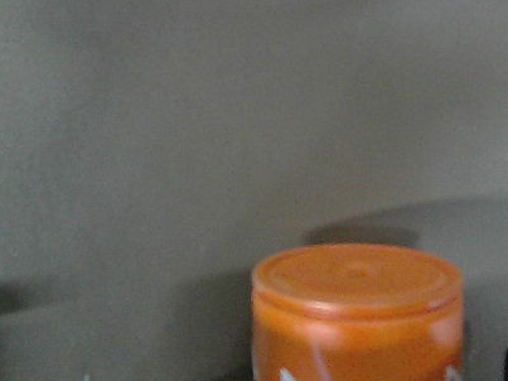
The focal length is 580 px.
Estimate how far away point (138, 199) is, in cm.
14.8
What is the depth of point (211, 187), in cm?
15.0
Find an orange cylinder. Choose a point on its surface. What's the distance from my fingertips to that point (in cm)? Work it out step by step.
Where the fingertips would meet: pixel (362, 367), depth ≈ 16.0 cm
Orange cylinder: pixel (357, 322), depth ≈ 11.2 cm
Ahead = object depth - fingertip depth = 11.2 - 16.0 = -4.8 cm
Right of the fingertips ≈ -0.5 cm
Down from the fingertips ≈ -2.6 cm
Distance = √(ahead² + right² + down²) = √((-4.8)² + (-0.5)² + (-2.6)²) = 5.5 cm
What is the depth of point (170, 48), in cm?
14.5
